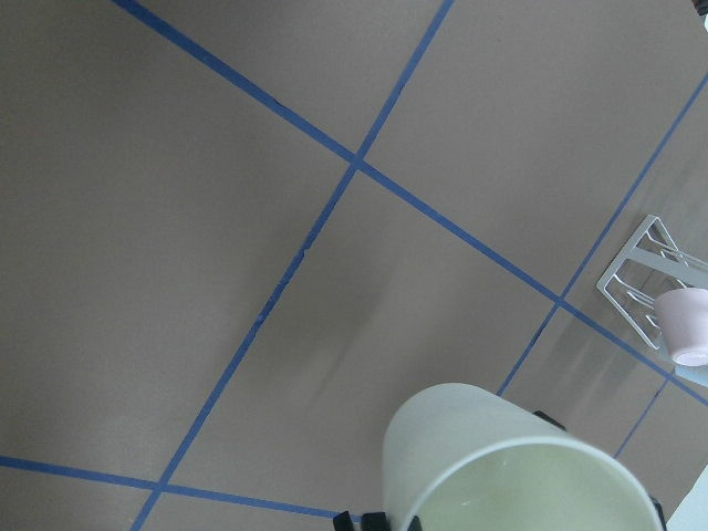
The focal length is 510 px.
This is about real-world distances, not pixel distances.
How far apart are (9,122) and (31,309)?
0.15 meters

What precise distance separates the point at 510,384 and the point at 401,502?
0.54 meters

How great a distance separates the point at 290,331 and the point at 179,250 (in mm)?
147

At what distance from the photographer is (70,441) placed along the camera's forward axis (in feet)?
1.57

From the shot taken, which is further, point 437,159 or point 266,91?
point 437,159

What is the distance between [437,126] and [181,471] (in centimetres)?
45.4

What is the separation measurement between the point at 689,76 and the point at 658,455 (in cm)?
75.6

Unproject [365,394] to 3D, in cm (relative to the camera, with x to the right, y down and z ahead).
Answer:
(1.3, 15.3, 62.6)

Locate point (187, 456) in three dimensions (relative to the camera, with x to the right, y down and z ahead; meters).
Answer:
(-0.177, 0.198, 0.543)

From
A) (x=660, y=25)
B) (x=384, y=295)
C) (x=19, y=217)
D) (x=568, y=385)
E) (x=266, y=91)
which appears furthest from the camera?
(x=568, y=385)

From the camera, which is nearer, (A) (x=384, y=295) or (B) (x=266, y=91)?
(B) (x=266, y=91)

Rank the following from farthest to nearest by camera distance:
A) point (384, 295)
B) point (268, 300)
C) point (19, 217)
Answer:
point (384, 295), point (268, 300), point (19, 217)

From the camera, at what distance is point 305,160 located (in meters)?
0.49

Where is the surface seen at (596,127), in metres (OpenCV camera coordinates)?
(0.302, -0.176, 0.642)

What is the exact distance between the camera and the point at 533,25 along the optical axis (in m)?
0.55

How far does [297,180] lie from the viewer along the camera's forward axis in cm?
49.0

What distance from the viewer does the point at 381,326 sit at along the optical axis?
0.60 metres

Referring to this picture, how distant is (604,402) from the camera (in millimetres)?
882

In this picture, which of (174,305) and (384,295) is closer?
(174,305)

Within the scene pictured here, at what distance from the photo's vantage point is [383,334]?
606 mm

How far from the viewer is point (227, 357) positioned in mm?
523

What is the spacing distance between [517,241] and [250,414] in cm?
38.3

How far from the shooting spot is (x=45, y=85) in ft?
1.23
